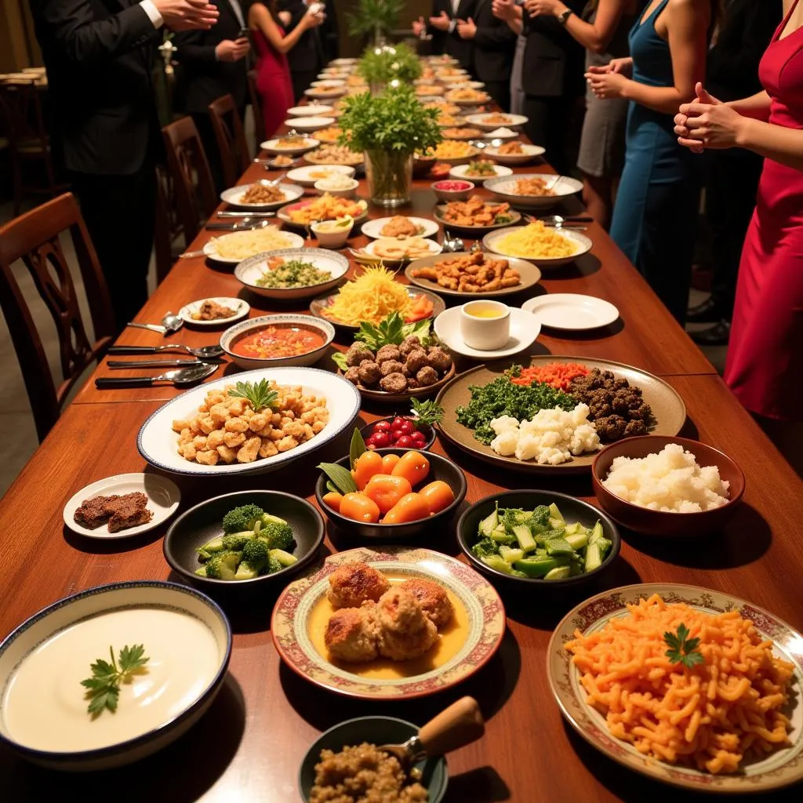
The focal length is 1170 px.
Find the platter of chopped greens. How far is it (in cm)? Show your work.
Position in the image: (559, 393)
Edges: (443, 416), (684, 405)
Apparent span = √((684 − 443)² + (416 − 405)²) = 241 px
Real span ≈ 35.8 cm
Depth = focal length × real span / apparent span = 1170 × 35.8 / 241 = 173.8 cm
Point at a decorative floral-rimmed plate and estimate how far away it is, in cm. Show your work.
Position in the image: (394, 566)
Edges: (270, 632), (503, 614)
Apparent span = √((503 − 270)² + (632 − 614)²) = 234 px
Real span ≈ 26.8 cm
Depth = focal length × real span / apparent span = 1170 × 26.8 / 234 = 134.0 cm
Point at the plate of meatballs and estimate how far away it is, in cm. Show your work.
Position in the image: (388, 623)
Edges: (270, 627), (503, 617)
Apparent span = √((503 − 270)² + (627 − 617)²) = 233 px
Real span ≈ 26.5 cm
Depth = focal length × real span / apparent span = 1170 × 26.5 / 233 = 133.1 cm
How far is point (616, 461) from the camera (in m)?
1.585
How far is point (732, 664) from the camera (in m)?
1.229
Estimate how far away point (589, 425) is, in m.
1.666
